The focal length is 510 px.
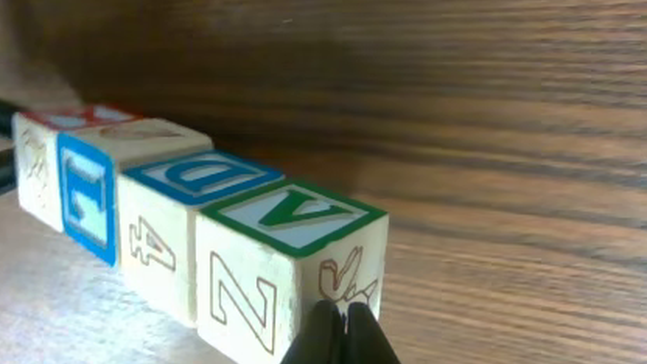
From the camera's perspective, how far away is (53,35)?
18.1cm

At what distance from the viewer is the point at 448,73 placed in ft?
0.401

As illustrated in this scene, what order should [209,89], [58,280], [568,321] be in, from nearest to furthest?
[568,321], [209,89], [58,280]

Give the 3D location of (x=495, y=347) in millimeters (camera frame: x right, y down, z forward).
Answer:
(46, 44, 136)

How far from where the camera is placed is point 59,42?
18.1 cm

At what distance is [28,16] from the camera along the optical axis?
185 mm

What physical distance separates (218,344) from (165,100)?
0.087 m

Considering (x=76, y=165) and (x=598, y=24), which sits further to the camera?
(x=76, y=165)

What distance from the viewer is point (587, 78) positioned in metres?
0.109

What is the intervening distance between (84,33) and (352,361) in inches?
6.09

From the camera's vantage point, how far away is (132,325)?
0.201m

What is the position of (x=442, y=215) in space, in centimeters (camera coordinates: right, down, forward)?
(3.1, 0.9, 13.3)

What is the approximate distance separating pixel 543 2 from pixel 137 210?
10.5 centimetres

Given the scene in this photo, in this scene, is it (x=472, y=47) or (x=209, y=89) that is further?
(x=209, y=89)

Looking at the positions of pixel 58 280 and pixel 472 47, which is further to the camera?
pixel 58 280

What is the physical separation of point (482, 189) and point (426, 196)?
0.015 metres

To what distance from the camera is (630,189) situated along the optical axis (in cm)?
11.1

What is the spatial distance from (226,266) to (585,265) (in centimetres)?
8.4

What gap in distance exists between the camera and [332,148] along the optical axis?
5.61 inches

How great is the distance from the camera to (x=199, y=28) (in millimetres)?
152

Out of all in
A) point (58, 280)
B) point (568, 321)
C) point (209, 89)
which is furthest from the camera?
point (58, 280)

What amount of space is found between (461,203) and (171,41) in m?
0.101

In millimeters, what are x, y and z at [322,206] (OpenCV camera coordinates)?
(0, 5, 115)
